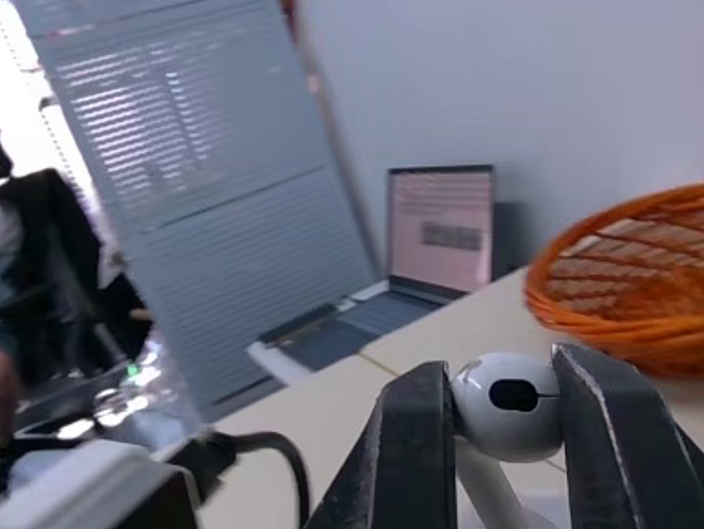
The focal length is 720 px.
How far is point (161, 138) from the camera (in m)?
1.367
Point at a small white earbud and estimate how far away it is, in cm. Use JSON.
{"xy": [503, 392], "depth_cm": 9.8}
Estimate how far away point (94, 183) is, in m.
1.336
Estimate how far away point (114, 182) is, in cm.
134.8
